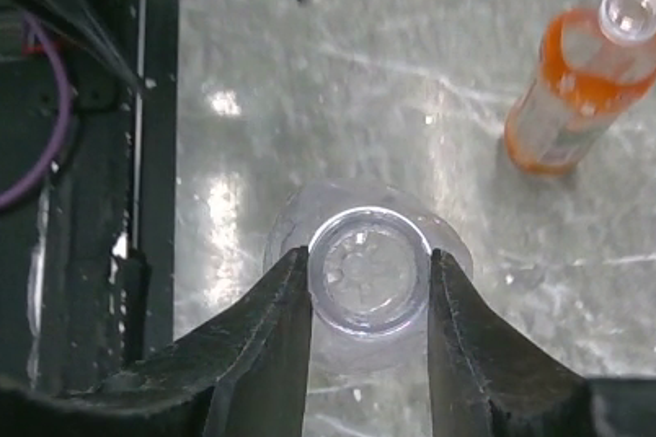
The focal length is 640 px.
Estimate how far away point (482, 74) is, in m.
0.539
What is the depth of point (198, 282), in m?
0.487
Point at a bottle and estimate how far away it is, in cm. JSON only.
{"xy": [599, 52], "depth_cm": 33.4}
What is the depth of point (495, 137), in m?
0.525
